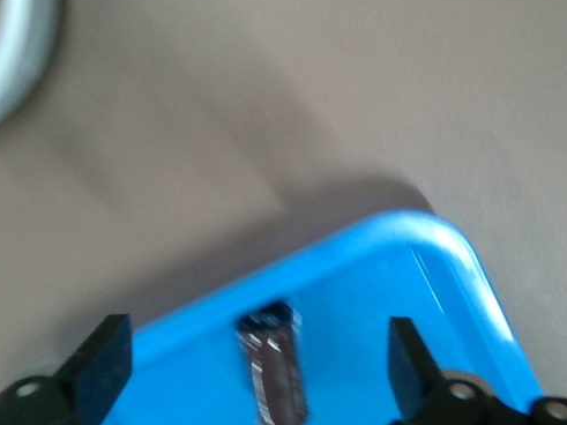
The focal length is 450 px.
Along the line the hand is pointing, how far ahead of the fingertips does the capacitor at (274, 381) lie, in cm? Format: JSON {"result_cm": 5.6}
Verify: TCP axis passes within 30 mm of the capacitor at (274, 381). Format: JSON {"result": false}
